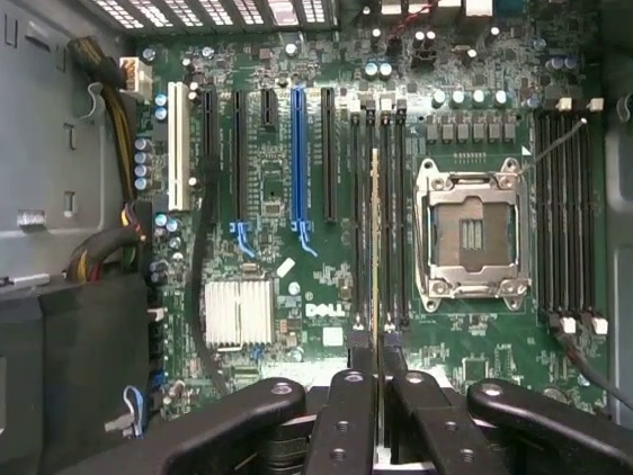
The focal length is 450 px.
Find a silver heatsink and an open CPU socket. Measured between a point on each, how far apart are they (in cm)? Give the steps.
Silver heatsink: at (240, 312), depth ≈ 30.2 cm
Open CPU socket: at (471, 232), depth ≈ 30.2 cm
Difference in the image plane ≈ 16.6 cm
Depth difference = 30.2 − 30.2 = 0.0 cm
Total distance = √(difference in the image plane² + depth difference²) = √(16.6² + 0.0²) = 16.6 cm
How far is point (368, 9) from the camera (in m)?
0.298
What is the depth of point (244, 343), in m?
0.306
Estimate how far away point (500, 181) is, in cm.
30.0
